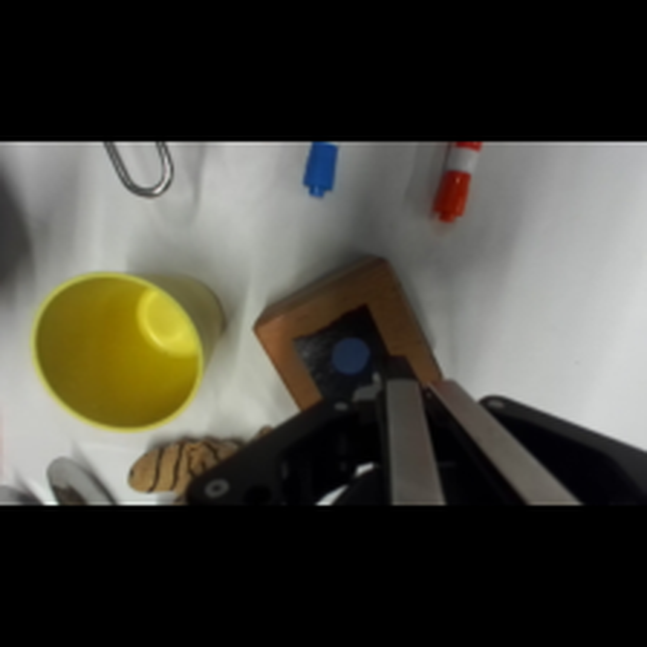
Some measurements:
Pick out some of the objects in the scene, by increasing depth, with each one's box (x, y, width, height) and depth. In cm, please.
- metal carabiner: [104, 142, 69, 57]; 17.9 cm
- brown wooden block: [254, 257, 188, 153]; 20.2 cm
- blue marker: [303, 142, 35, 57]; 20.5 cm
- red marker: [433, 142, 49, 80]; 20.7 cm
- yellow cup: [32, 274, 190, 159]; 22.5 cm
- brown striped cookie: [130, 439, 113, 58]; 24.5 cm

